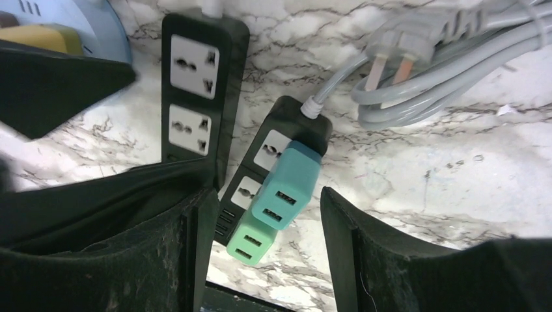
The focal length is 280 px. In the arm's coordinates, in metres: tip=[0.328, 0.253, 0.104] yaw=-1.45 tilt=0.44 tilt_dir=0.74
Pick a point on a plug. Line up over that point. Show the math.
Plug: pixel (284, 195)
Where the gripper would land: (276, 175)
Error right in the image ≈ 0.005 m
Error up in the image ≈ -0.013 m
Image right, in the arm's axes = (cos(yaw), sin(yaw)) = (cos(-1.45), sin(-1.45)) = (0.121, -0.993)
Image up, in the arm's axes = (-sin(yaw), cos(yaw)) = (0.993, 0.121)
Move = error right × image right + error up × image up = 0.005 × (0.121, -0.993) + (-0.013) × (0.993, 0.121) = (-0.012, -0.007) m
Target = tip + move = (0.328, 0.253) + (-0.012, -0.007) = (0.316, 0.246) m
Distance to move = √((-0.012)² + (-0.007)²) = 0.014 m
Lined up before moving (within 0.02 m)? 0.014 < 0.02, so yes
